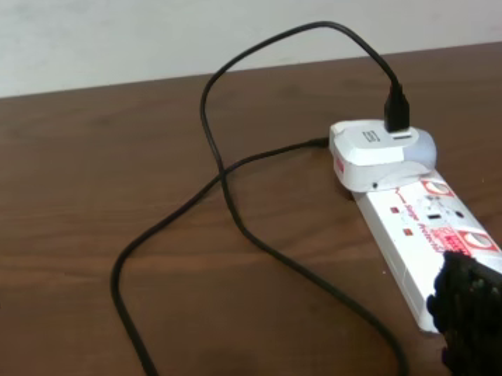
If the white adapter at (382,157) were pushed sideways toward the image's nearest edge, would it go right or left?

right

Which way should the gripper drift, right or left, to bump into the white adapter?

right

